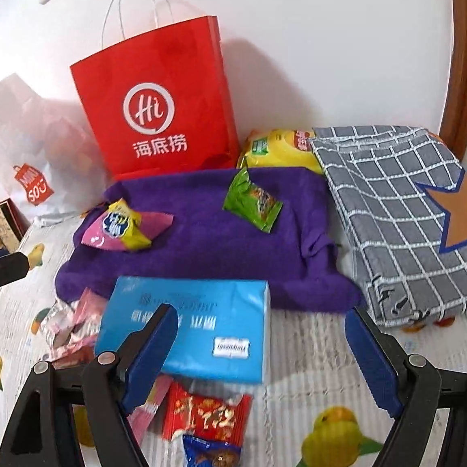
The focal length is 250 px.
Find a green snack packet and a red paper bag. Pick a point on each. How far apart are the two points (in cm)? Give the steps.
Green snack packet: pixel (245, 200), depth ≈ 31.2 cm
Red paper bag: pixel (155, 99), depth ≈ 28.8 cm
Offset in the image plane ≈ 19.6 cm
Depth offset = 31.2 - 28.8 = 2.4 cm
Distance = sqrt(offset in the image plane^2 + depth offset^2) = sqrt(19.6^2 + 2.4^2) = 19.7 cm
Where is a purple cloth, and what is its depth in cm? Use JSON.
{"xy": [209, 242], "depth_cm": 31.7}
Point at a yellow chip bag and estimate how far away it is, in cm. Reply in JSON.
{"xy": [279, 147], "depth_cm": 38.7}
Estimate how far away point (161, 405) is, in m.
0.186
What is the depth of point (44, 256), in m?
0.331
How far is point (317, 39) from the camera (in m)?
0.319
